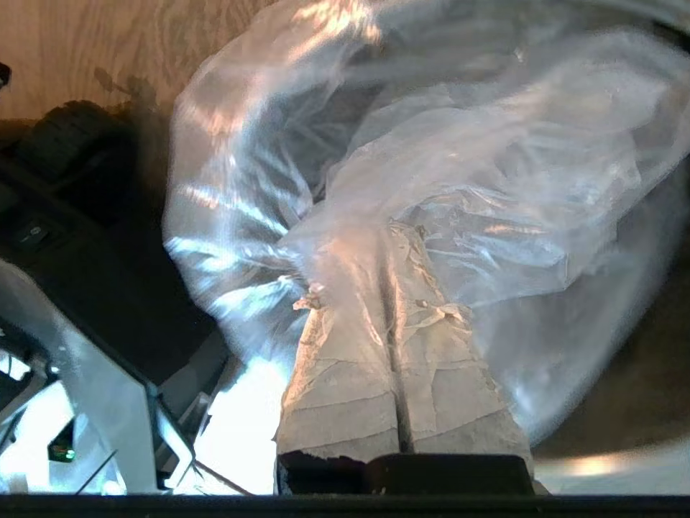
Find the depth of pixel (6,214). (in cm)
Around 38.6 centimeters.

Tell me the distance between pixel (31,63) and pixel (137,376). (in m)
Around 0.416 meters.

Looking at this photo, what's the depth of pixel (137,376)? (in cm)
Around 43.5 centimeters.

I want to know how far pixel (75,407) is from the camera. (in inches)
Around 17.9 inches.

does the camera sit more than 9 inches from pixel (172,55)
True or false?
True.

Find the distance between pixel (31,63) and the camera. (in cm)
Around 55.6 centimeters.

